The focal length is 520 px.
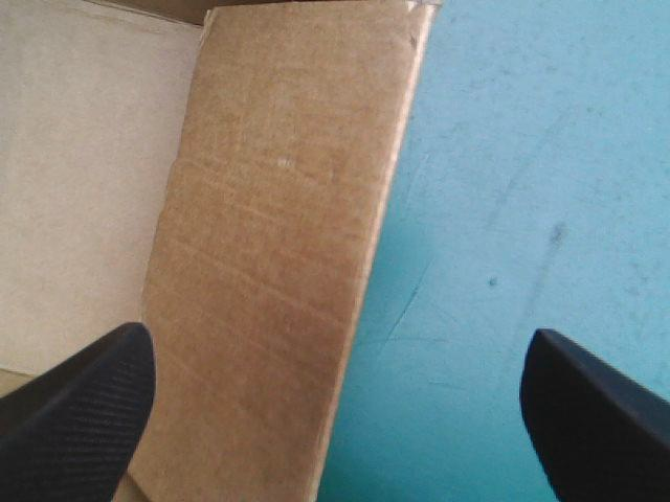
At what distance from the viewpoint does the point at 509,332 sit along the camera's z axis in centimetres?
24.9

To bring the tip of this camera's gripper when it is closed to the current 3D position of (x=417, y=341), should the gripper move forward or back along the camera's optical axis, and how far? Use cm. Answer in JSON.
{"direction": "forward", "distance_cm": 12.7}

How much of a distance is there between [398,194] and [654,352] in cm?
14.4

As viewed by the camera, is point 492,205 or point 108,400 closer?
point 108,400

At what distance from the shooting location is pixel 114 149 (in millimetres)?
244

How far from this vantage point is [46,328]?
0.815 ft

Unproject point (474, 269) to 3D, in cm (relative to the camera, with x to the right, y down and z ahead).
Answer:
(6.7, 2.0, 24.7)

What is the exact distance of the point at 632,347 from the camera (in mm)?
249

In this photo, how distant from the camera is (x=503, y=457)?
9.97 inches

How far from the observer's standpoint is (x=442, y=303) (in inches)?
9.77

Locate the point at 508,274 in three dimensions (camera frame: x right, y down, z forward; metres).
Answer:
(0.083, 0.023, 0.247)

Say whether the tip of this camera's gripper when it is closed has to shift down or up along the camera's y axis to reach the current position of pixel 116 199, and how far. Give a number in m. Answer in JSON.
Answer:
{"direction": "up", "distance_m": 0.045}

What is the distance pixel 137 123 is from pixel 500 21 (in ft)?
0.57

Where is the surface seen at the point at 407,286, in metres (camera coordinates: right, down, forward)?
(0.035, 0.028, 0.248)

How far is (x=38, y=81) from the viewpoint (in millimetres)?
242

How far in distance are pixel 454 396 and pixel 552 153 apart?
0.410ft

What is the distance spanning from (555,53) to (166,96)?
18.1cm

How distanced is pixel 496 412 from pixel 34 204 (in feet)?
0.79

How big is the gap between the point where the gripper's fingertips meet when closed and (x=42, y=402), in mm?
62

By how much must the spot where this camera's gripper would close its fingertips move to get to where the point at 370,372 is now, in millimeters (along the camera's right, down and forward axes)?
(16, 38, 128)

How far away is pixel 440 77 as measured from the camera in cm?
24.2

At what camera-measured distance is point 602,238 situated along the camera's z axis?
24.6 cm

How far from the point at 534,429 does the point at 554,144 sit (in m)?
0.16

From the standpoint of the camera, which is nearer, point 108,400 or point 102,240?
point 108,400

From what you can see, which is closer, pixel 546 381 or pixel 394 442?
pixel 546 381
